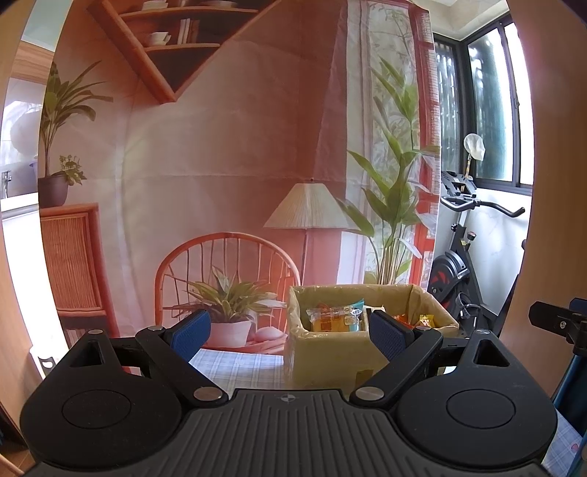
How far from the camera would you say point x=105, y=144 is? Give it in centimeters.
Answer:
Roughly 51.0 centimeters from the viewpoint.
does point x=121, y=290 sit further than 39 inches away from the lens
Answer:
No.
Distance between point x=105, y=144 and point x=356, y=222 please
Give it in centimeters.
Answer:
It's about 68.3 centimeters.
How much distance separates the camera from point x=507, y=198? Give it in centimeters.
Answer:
It's 114.3 centimeters away.
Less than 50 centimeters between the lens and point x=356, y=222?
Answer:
No.
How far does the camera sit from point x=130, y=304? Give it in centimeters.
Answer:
Close to 61.3 centimeters.
